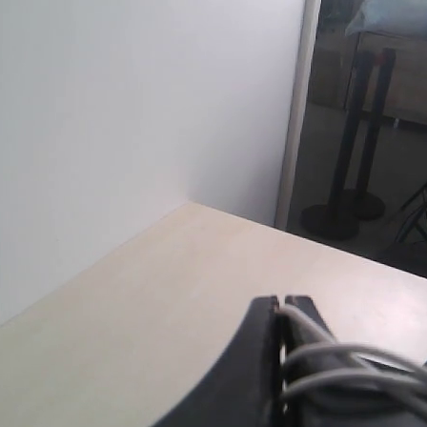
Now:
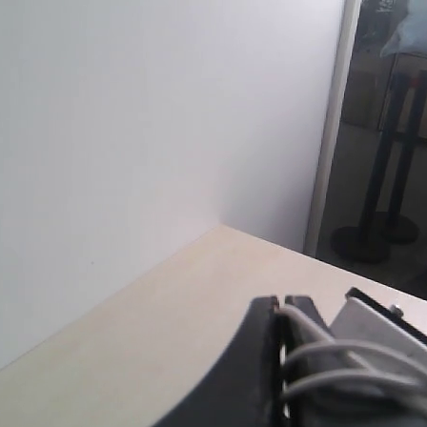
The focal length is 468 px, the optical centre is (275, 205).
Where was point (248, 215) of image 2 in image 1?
[217, 192]
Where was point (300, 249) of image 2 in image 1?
[271, 223]
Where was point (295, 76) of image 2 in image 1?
[261, 50]
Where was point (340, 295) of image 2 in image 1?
[312, 265]
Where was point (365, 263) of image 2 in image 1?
[334, 240]
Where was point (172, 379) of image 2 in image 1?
[146, 353]
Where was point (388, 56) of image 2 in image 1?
[353, 35]
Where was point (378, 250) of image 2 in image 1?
[347, 227]
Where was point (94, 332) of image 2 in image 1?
[63, 310]
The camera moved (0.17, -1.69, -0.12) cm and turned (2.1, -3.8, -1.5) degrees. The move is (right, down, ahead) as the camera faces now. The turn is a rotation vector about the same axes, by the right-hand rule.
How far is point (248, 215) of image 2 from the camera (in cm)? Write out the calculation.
Same point in image 1: (217, 192)
Lens distortion: small
Corrected for the turn = (217, 192) rotated by (-2.1, 3.8, 1.5) degrees = (248, 208)
Shift in y = 208 - 215 = -7 px, too small to triangulate
Estimated depth ≈ 110.6 cm
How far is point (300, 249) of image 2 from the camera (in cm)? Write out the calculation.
Same point in image 1: (271, 223)
Lens distortion: small
Corrected for the turn = (271, 223) rotated by (-2.1, 3.8, 1.5) degrees = (301, 241)
Shift in y = 241 - 249 = -8 px, too small to triangulate
Estimated depth ≈ 155.9 cm
